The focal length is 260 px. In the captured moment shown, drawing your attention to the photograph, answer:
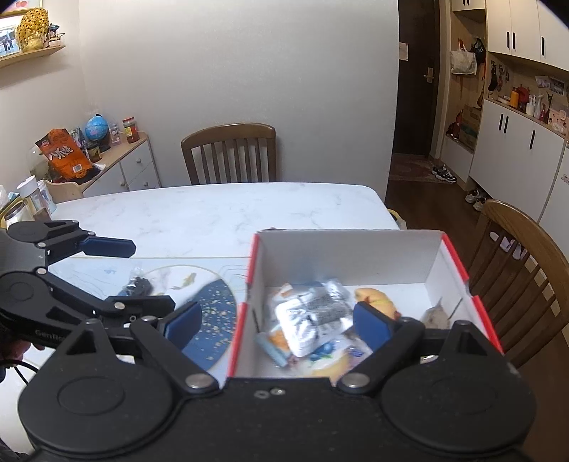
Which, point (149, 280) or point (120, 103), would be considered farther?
point (120, 103)

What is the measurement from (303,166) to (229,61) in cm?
65.7

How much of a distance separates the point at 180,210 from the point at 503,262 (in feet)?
3.08

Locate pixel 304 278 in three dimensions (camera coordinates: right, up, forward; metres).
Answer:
(0.040, -0.055, 0.405)

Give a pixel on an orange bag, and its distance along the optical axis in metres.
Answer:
[66,155], 0.697 metres

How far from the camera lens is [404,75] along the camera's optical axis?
218.5 cm

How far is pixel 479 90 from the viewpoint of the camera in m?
1.72

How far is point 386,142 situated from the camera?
1217mm

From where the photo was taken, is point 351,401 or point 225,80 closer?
point 351,401

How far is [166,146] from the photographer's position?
1.27 m

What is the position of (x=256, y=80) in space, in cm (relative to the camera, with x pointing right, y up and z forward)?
(-10.2, 74.7, 106.0)

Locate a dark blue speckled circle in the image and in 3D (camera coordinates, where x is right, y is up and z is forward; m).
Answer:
(213, 320), at (-0.097, -0.118, 0.380)

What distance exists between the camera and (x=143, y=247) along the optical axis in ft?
1.73

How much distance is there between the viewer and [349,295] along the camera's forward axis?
341 mm

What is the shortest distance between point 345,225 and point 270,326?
0.939ft

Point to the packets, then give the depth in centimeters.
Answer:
[313,313], 30.1 centimeters

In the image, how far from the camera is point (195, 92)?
3.577 ft

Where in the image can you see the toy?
(377, 299)

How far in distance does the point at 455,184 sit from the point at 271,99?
7.182 feet

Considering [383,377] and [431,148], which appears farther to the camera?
[431,148]

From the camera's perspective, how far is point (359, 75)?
1014 millimetres
